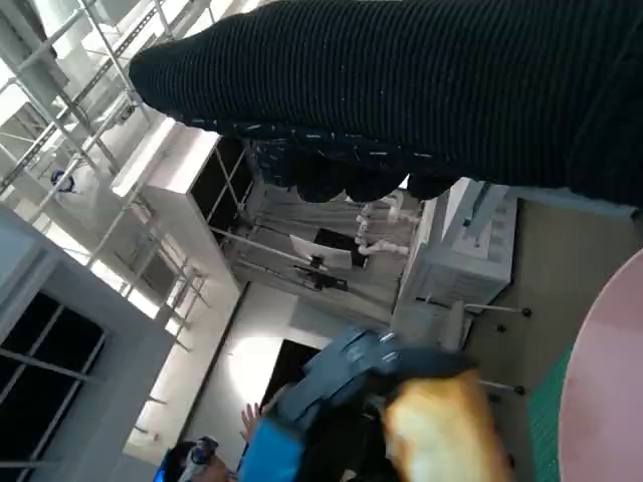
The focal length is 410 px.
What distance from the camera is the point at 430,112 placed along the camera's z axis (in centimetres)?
8.6

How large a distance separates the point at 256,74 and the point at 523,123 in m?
0.059

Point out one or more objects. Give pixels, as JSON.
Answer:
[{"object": "held roll", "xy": [442, 432]}]

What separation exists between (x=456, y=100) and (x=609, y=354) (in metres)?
0.247

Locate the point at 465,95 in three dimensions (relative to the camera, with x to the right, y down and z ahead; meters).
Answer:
(0.030, -0.029, 0.083)

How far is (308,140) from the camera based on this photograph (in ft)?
0.322

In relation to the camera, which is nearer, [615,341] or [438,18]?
[438,18]

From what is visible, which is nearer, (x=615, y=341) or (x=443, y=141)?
(x=443, y=141)

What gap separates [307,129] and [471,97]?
37mm

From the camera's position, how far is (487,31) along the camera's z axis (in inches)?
3.11

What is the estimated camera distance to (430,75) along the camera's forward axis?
3.31 inches

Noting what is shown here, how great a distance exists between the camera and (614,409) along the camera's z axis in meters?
0.242

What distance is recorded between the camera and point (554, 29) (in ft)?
0.240

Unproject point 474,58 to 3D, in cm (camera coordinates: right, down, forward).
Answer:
(3.1, -3.6, 8.0)

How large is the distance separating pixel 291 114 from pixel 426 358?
0.329 feet

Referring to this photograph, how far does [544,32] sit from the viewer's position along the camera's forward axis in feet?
0.244

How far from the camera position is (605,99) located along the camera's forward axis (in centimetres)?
6.9

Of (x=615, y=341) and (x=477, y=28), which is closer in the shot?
(x=477, y=28)
